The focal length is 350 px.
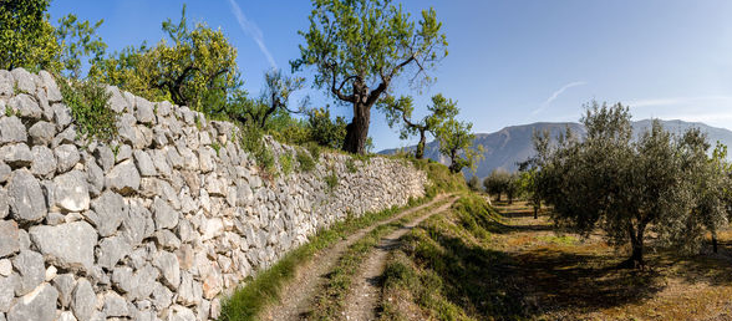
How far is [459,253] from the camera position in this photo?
18.7m

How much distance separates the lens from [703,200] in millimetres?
15071

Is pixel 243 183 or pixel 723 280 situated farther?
pixel 723 280

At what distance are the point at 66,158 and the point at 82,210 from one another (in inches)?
34.2

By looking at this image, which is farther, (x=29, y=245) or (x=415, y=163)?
(x=415, y=163)

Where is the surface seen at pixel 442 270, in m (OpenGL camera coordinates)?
(3.28, -4.72, -14.93)

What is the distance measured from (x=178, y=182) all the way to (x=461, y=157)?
46727 mm

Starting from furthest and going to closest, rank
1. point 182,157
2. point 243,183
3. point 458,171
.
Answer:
point 458,171 > point 243,183 > point 182,157

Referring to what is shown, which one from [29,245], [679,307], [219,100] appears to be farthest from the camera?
[219,100]

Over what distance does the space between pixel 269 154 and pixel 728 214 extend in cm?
2539

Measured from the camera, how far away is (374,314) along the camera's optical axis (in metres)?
9.59

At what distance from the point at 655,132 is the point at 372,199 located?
15717 millimetres

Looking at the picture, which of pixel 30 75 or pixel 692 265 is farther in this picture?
pixel 692 265

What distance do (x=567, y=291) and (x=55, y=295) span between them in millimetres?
17206

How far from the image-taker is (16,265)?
4.57 m

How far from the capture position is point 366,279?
11.8 metres

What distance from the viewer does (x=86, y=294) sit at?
5.38 meters

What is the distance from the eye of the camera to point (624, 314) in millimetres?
12691

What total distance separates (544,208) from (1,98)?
187 ft

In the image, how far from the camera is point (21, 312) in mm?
4530

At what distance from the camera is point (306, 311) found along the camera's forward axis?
9200 millimetres

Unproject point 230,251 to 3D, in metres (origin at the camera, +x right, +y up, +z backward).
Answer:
(-3.70, -2.51, -9.50)

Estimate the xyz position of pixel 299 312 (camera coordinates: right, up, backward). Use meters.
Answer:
(-1.76, -4.02, -9.16)
